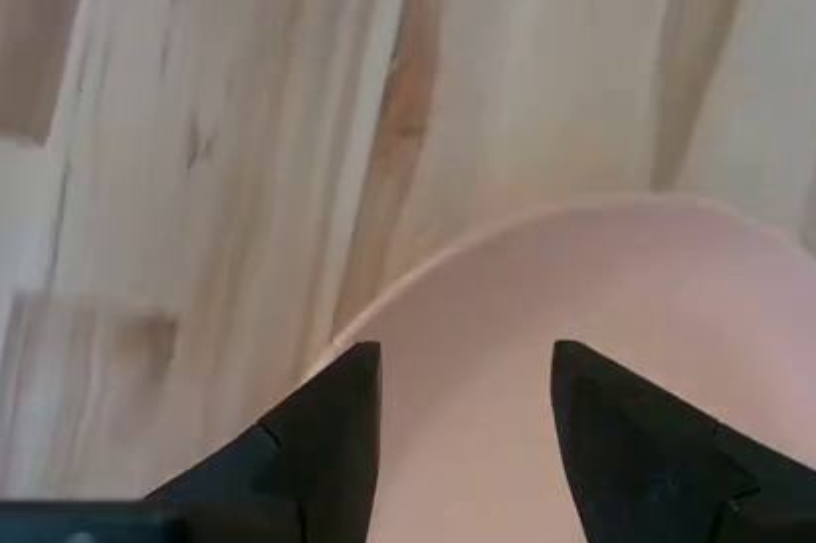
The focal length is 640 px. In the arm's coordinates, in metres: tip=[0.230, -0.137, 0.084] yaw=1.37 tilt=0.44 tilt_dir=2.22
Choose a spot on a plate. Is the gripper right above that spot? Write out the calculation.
Plate: pixel (650, 355)
Spot straight below the gripper: (356, 315)
Error right in the picture: about 0.111 m
Error up in the picture: about -0.019 m
Picture right, in the arm's axes = (cos(yaw), sin(yaw)) = (cos(1.37), sin(1.37)) = (0.199, 0.980)
Picture up, in the arm's axes = (-sin(yaw), cos(yaw)) = (-0.980, 0.199)
Move = error right * picture right + error up * picture up = 0.111 * (0.199, 0.980) + (-0.019) * (-0.980, 0.199) = (0.041, 0.105) m
Target = tip + move = (0.230, -0.137) + (0.041, 0.105) = (0.271, -0.032) m
Distance to move = sqrt(0.041^2 + 0.105^2) = 0.113 m
Lined up (within 0.02 m)? 0.113 >= 0.02, so no
